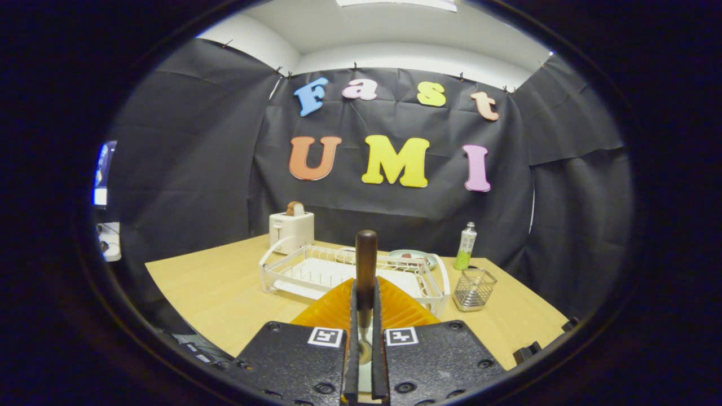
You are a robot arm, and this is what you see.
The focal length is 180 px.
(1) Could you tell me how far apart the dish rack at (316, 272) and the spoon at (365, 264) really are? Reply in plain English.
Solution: Close to 45 cm.
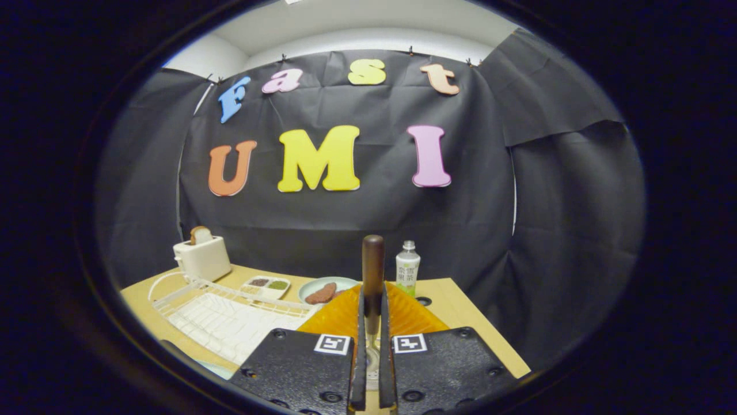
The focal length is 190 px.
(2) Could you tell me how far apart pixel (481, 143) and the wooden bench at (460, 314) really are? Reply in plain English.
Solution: Close to 80 cm.
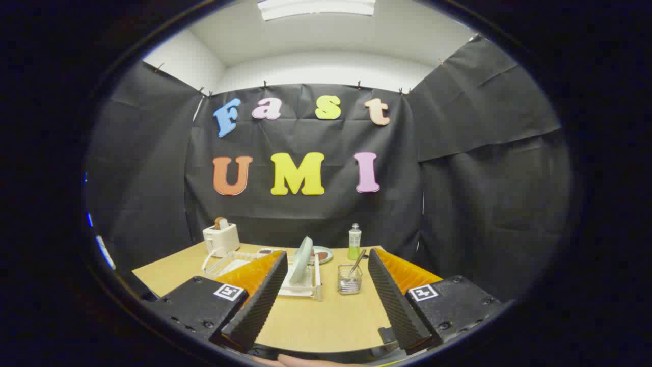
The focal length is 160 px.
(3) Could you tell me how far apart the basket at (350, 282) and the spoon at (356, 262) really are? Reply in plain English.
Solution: Close to 9 cm.
